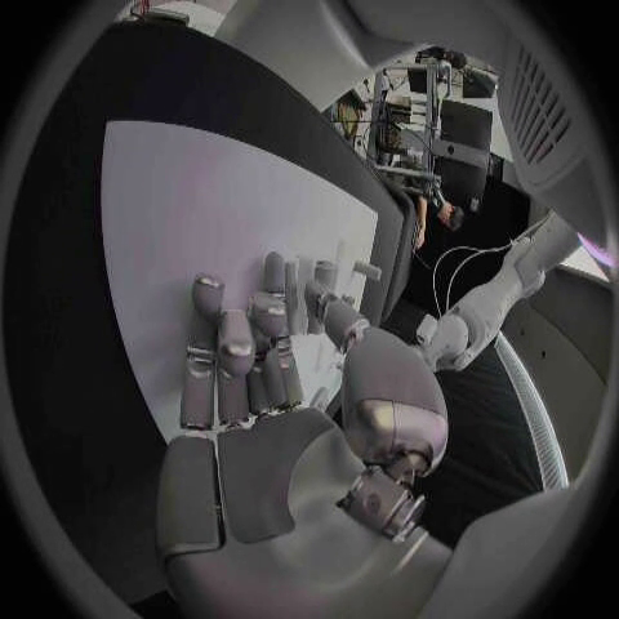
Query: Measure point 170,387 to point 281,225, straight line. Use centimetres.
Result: 13.0 cm
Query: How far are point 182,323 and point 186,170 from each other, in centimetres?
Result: 7.2 cm
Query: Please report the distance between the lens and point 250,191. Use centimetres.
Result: 10.3 cm
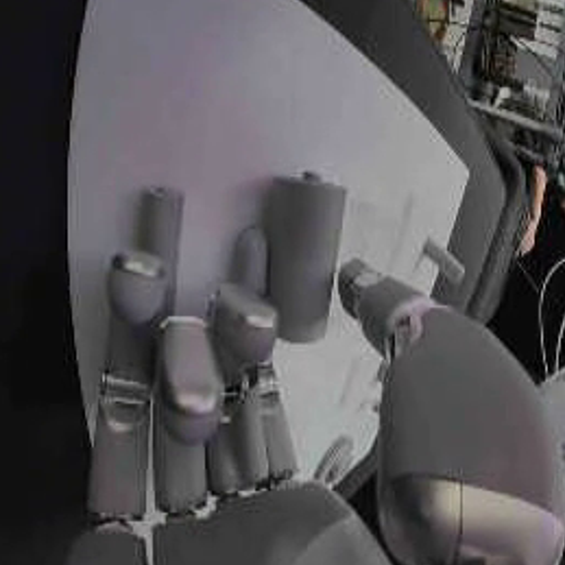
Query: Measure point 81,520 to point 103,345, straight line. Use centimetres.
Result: 9.0 cm
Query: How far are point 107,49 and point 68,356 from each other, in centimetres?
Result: 9.0 cm
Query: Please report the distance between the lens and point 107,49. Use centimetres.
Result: 7.1 cm
